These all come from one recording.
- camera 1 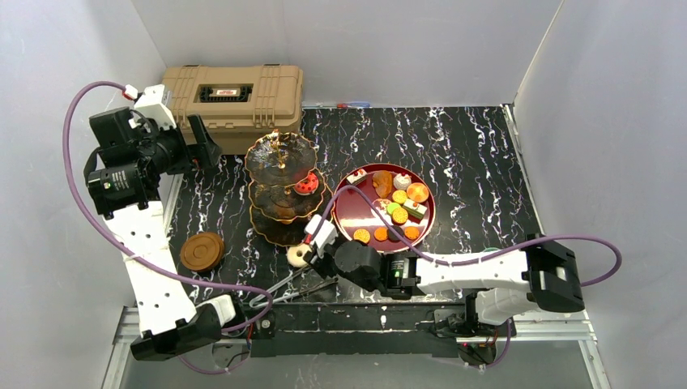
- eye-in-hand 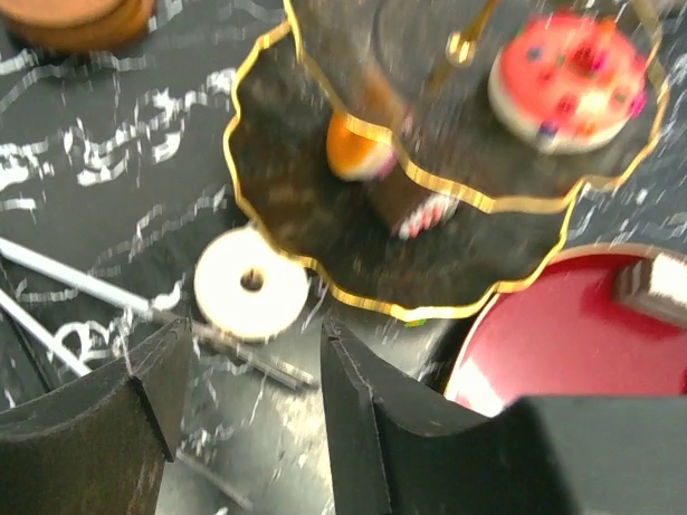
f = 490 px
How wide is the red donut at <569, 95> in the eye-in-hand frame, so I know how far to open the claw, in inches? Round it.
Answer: About 3 inches.
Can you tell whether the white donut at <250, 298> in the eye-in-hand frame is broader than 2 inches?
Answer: Yep
